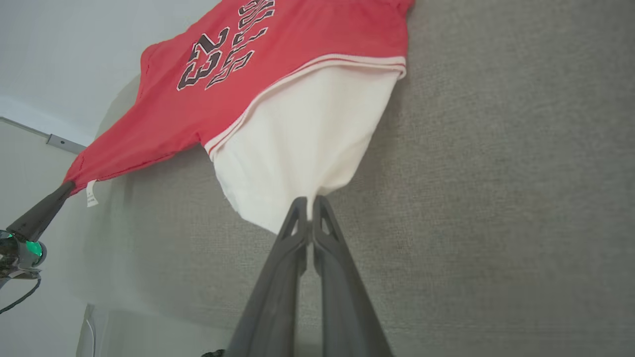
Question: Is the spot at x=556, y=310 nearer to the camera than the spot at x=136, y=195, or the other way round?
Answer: The spot at x=556, y=310

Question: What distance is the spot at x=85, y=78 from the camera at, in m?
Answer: 0.701m

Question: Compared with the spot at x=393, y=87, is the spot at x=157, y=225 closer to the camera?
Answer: No

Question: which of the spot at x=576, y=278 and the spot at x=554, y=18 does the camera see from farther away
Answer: The spot at x=554, y=18

